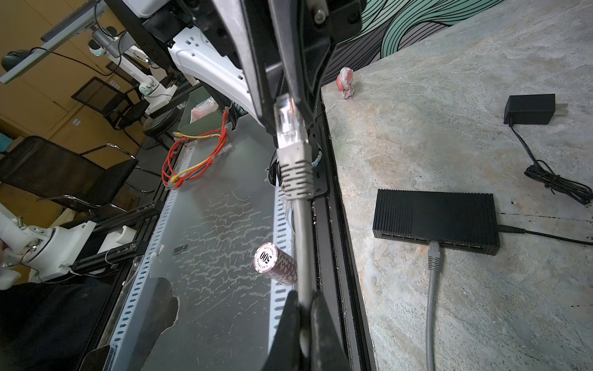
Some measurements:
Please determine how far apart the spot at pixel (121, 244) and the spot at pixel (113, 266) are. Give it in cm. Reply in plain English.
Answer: About 5.7cm, straight-line.
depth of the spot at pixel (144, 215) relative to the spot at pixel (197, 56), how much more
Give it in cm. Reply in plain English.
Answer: About 26.6cm further away.
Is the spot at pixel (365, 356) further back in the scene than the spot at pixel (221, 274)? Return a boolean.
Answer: False
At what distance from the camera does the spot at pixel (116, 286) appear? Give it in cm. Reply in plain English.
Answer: Around 51.0cm.
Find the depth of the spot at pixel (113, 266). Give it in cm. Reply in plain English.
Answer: About 57.6cm from the camera.
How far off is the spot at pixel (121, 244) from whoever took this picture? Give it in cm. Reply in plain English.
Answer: About 59.0cm from the camera.
